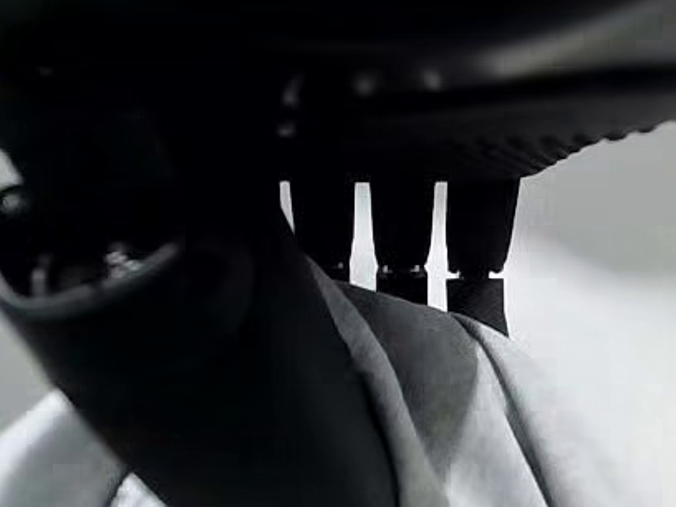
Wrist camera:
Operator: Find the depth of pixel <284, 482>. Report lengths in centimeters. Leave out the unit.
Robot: 6.9
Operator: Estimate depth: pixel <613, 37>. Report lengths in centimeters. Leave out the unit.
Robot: 6.4
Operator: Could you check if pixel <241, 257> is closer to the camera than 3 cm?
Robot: No.
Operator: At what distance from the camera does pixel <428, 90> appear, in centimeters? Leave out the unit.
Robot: 6.6
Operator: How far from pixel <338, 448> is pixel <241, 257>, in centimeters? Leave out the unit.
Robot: 3.1
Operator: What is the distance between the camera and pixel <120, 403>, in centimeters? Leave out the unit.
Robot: 6.4
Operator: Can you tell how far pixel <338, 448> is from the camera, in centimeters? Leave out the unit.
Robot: 7.0
